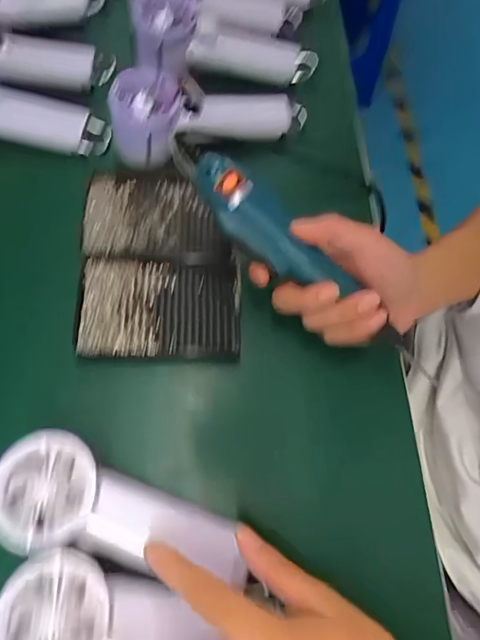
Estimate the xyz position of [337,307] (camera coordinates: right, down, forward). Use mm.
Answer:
(71, -10, 313)

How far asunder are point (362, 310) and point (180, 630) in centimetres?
24.5

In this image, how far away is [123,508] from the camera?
0.917 feet

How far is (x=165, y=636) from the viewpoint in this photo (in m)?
0.26

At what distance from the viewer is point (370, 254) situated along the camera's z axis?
1.040 ft

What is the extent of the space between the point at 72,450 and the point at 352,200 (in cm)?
35.1

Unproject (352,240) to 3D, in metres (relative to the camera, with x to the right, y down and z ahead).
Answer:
(0.083, -0.060, 0.315)

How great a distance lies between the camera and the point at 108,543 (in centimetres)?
26.9

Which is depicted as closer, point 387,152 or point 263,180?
point 263,180

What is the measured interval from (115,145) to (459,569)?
0.52 m

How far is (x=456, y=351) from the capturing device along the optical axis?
1.401ft

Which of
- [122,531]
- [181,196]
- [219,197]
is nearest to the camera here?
[122,531]

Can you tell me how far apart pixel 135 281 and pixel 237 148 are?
0.545 ft

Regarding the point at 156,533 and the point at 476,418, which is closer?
the point at 156,533

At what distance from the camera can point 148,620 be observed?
266 millimetres

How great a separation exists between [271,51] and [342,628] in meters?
0.52

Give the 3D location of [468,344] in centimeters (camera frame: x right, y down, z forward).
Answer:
(21.7, 2.2, 41.5)

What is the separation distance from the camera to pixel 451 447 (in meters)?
0.41

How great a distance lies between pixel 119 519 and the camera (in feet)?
0.91

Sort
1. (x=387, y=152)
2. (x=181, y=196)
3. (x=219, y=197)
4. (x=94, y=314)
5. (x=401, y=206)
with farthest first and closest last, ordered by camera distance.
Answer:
(x=401, y=206), (x=387, y=152), (x=181, y=196), (x=94, y=314), (x=219, y=197)

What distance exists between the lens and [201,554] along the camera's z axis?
281 millimetres

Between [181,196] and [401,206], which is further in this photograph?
[401,206]

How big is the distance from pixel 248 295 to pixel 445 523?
298 millimetres
